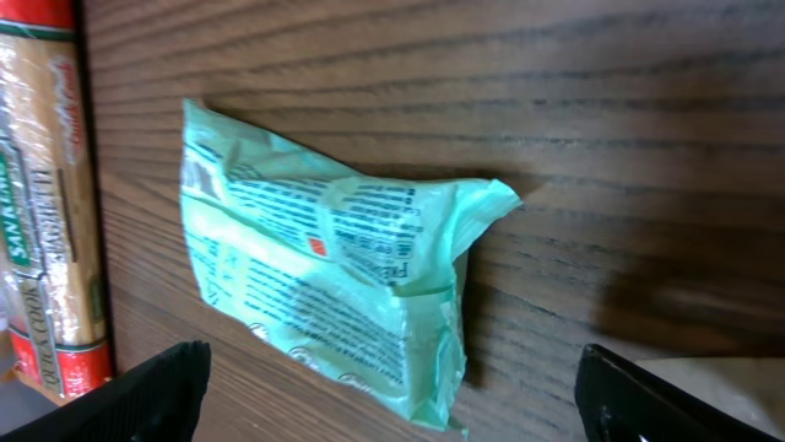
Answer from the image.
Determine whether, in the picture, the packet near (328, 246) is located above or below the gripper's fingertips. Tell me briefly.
In the picture, the packet near (328, 246) is above the gripper's fingertips.
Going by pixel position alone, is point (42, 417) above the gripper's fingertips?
no
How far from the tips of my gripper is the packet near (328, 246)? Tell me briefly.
approx 0.035 m
